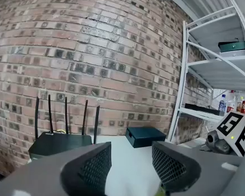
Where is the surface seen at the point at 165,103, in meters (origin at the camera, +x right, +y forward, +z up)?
(0.363, 0.661, -0.041)

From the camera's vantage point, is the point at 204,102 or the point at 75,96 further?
the point at 204,102

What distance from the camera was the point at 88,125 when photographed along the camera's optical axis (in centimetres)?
49.1

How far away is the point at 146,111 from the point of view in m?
0.608

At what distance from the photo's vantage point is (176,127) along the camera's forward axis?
0.749m

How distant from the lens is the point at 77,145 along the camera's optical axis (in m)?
0.313

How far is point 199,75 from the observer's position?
722mm

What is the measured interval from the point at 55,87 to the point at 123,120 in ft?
1.493

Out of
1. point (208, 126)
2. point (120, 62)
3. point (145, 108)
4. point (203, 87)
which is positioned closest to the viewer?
point (120, 62)

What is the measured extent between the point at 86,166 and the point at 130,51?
606mm

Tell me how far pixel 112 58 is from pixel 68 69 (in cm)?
26.5

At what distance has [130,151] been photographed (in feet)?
1.310

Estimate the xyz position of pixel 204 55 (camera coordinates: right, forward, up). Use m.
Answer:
(1.145, 0.815, 0.636)

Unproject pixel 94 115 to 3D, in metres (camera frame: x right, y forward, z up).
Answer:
(-0.171, 0.497, -0.103)

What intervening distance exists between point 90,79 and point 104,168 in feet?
1.534

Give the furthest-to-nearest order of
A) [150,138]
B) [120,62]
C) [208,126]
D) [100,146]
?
[208,126], [120,62], [150,138], [100,146]

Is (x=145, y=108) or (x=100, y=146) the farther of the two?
(x=145, y=108)

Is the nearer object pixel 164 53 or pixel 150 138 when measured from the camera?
pixel 150 138

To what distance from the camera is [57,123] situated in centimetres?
43.2

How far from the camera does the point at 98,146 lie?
0.257 ft

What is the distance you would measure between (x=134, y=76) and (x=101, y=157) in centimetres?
53.1

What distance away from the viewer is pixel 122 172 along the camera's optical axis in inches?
10.01

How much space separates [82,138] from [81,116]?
0.143 metres
